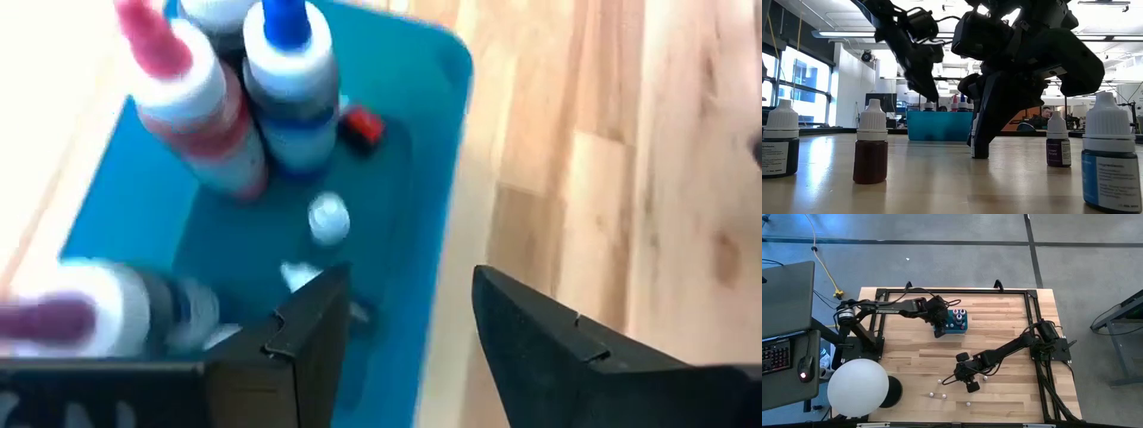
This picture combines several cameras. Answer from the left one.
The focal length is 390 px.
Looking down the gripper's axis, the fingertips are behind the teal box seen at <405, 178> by 11.3 centimeters.
